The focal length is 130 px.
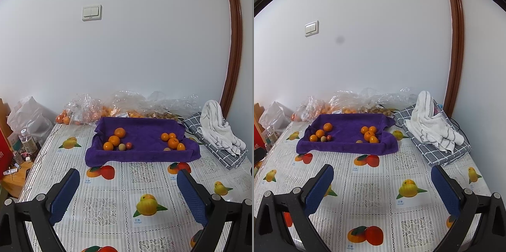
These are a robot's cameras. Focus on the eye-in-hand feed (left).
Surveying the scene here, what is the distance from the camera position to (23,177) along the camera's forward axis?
459 millimetres

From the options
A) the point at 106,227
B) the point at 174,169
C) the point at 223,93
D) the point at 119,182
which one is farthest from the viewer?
the point at 223,93

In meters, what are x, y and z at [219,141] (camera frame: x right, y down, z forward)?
(0.374, 0.056, 0.419)

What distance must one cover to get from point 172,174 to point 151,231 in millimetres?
188

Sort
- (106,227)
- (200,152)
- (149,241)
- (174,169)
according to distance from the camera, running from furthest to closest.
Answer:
(200,152), (174,169), (106,227), (149,241)

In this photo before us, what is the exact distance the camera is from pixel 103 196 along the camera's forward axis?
29.3 centimetres

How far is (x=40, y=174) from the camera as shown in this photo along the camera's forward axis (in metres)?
0.320

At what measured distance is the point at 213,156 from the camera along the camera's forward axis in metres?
0.423

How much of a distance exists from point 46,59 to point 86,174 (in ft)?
1.948

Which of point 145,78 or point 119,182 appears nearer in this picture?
point 119,182

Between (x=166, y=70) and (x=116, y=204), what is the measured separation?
60.6cm

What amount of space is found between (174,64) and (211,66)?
241 millimetres

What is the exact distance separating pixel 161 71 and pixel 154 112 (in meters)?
0.213

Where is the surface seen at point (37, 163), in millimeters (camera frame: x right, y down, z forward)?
(-305, 122, 359)

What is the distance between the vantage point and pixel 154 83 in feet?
2.044

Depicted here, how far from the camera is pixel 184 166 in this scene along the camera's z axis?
15.11 inches

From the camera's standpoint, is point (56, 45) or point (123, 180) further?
point (56, 45)

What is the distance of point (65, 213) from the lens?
0.775 feet

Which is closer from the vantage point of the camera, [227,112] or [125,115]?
[125,115]

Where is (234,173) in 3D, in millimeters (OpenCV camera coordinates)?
(409, 169, 339)

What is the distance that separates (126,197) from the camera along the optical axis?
294mm

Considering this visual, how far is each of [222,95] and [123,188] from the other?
2.631 feet

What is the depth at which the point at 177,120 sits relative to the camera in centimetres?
61.7
